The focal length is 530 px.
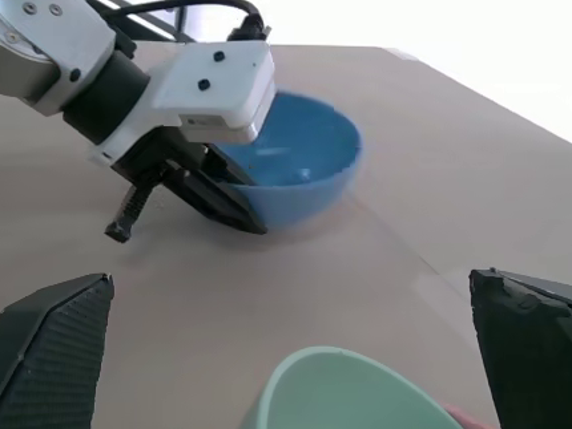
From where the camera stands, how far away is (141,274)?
0.31 m

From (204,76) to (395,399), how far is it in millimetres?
173

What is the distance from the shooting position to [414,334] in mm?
328

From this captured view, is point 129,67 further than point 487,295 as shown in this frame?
Yes

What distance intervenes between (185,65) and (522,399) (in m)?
0.23

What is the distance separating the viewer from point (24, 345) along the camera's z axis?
6.4cm

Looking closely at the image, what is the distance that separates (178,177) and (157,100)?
0.05 m

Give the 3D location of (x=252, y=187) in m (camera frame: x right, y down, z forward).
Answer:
(-0.022, -0.017, 0.330)

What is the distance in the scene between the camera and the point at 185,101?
0.25m

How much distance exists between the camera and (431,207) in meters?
0.47

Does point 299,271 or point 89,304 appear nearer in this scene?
point 89,304

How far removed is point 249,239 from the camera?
1.184ft

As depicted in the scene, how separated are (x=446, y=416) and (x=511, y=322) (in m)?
0.14

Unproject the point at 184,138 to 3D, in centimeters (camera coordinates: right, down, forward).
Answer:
(-5.6, -4.2, 28.8)

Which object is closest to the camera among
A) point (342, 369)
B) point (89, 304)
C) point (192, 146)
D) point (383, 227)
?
point (89, 304)

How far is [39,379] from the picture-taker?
0.211 feet

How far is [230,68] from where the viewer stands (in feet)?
0.84

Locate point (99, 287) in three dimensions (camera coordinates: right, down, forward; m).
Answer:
(-0.033, 0.013, 0.091)

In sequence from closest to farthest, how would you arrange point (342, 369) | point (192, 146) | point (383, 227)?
point (342, 369) → point (192, 146) → point (383, 227)

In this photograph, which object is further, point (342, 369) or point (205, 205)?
point (205, 205)

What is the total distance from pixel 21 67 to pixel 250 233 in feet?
0.59

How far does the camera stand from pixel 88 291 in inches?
3.36

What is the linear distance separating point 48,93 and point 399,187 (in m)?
0.32
